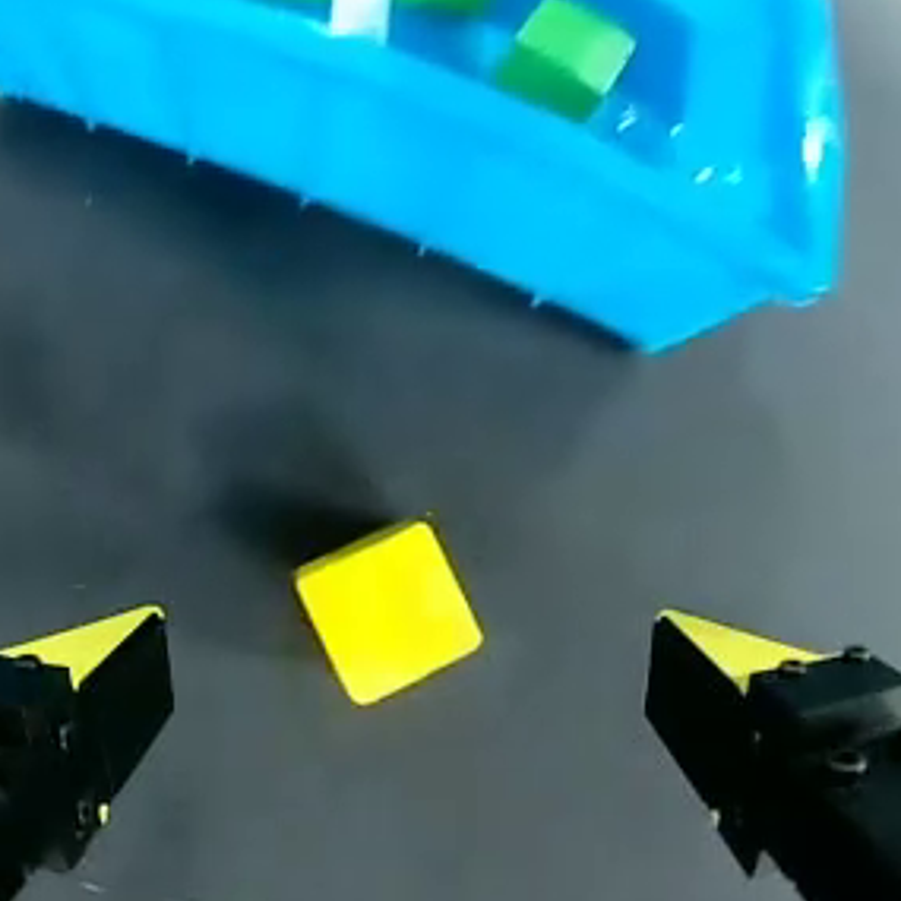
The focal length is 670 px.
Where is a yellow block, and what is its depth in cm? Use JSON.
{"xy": [387, 608], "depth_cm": 13.1}
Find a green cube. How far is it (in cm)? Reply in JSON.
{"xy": [570, 55], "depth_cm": 16.8}
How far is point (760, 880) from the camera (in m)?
0.161
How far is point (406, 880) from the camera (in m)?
0.144
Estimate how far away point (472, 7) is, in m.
0.196
